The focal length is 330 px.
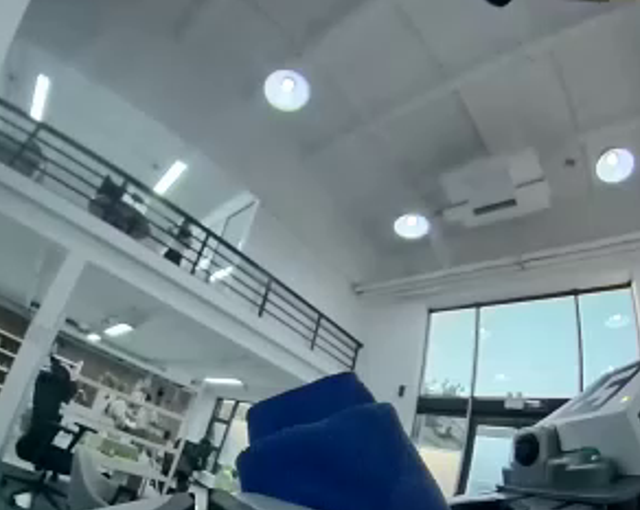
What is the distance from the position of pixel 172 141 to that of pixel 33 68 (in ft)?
9.24

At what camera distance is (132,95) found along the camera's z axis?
15.716 ft

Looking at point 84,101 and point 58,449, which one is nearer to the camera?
point 58,449

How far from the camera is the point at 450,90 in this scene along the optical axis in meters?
4.67

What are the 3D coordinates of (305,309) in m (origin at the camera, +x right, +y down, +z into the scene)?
(-0.222, 0.928, 5.772)

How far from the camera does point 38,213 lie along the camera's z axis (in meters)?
2.61

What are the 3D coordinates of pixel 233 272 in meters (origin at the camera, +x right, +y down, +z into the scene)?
(-1.290, 0.246, 4.993)

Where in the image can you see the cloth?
(345, 458)

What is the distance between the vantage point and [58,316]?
249.7 cm

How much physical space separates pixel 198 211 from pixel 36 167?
3.93 metres

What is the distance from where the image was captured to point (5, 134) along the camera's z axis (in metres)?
2.73

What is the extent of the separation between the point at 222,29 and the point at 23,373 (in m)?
4.90

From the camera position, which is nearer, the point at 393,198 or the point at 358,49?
the point at 358,49

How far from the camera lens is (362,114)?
514.2cm

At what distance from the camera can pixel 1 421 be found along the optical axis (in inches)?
69.57

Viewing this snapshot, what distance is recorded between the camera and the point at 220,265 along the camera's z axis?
4728 millimetres

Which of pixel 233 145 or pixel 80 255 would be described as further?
pixel 233 145

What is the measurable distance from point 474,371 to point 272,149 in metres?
4.81
